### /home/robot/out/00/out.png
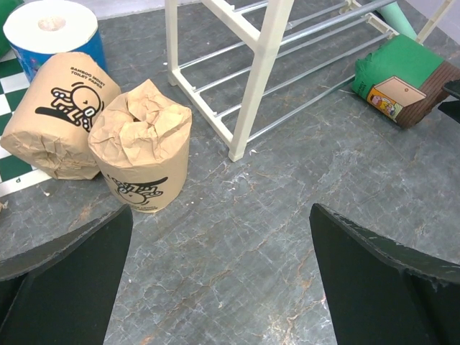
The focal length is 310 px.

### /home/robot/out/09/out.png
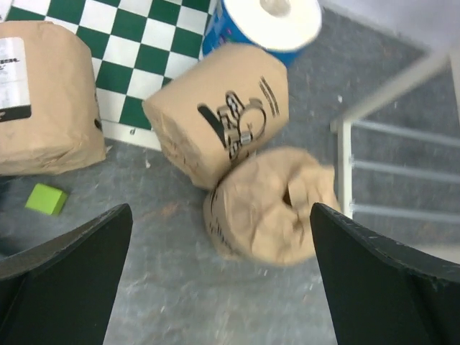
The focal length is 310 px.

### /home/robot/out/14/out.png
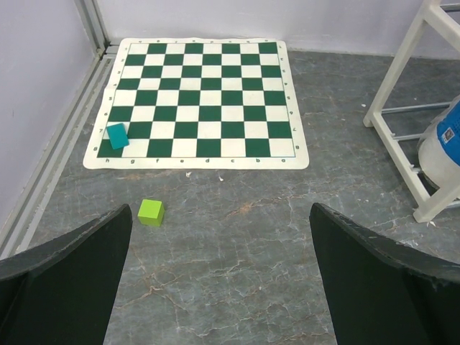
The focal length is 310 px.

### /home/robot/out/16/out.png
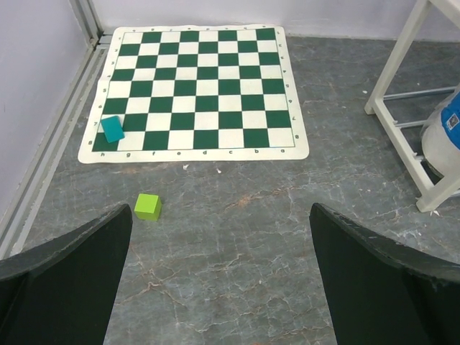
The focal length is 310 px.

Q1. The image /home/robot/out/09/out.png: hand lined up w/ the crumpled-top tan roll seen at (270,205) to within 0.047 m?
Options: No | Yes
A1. No

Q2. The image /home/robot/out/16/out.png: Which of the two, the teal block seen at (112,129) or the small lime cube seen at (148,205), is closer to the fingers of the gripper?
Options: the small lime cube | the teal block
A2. the small lime cube

